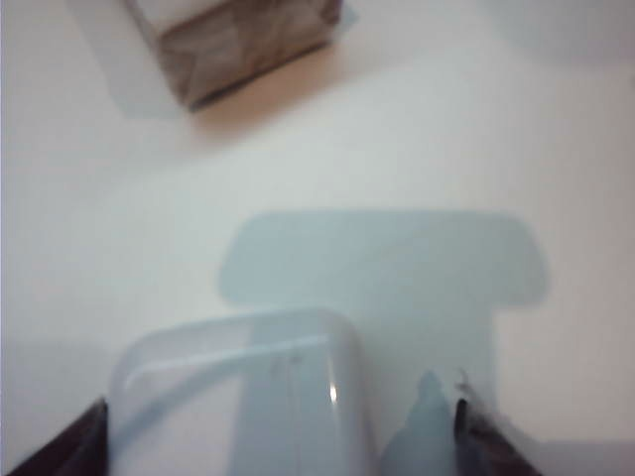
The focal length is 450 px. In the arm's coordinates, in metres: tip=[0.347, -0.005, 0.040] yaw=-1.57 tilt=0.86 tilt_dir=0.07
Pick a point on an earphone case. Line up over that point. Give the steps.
Earphone case: pixel (239, 398)
Spot straight below the gripper: (281, 419)
Offset right in the picture ≈ -0.007 m
Offset up in the picture ≈ 0.004 m
Picture right, in the arm's axes = (cos(yaw), sin(yaw)) = (cos(-1.57), sin(-1.57)) = (0.001, -1.000)
Picture up, in the arm's axes = (-sin(yaw), cos(yaw)) = (1.000, 0.001)
Move = offset right × picture right + offset up × picture up = -0.007 × (0.001, -1.000) + 0.004 × (1.000, 0.001) = (0.004, 0.007) m
Target = tip + move = (0.347, -0.005) + (0.004, 0.007) = (0.351, 0.002) m
Length of the move = √(0.004² + 0.007²) = 0.008 m
Lined up already (within 0.02 m)? 0.008 < 0.02, so yes
